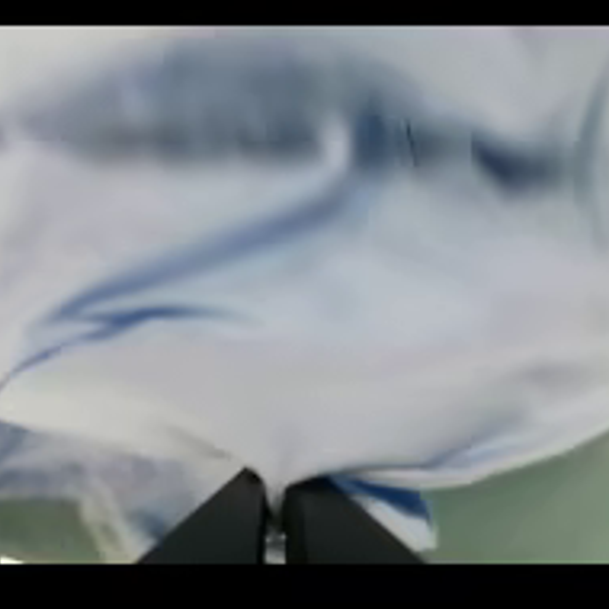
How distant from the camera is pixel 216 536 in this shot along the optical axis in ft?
0.457

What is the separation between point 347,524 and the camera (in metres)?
0.148

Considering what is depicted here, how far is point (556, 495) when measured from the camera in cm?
26.9

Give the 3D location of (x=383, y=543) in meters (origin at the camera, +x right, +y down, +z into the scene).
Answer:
(0.015, 0.046, 0.139)

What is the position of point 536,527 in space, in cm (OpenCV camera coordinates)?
(8.6, 8.2, 27.3)

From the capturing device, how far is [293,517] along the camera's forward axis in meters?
0.172

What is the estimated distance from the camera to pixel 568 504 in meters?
0.267

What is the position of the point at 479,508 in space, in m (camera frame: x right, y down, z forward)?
(0.067, 0.078, 0.281)

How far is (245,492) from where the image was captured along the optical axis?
166mm

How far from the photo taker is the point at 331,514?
0.153 m

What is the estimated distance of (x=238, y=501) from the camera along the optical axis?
15.9 centimetres

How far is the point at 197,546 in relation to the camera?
0.442 ft
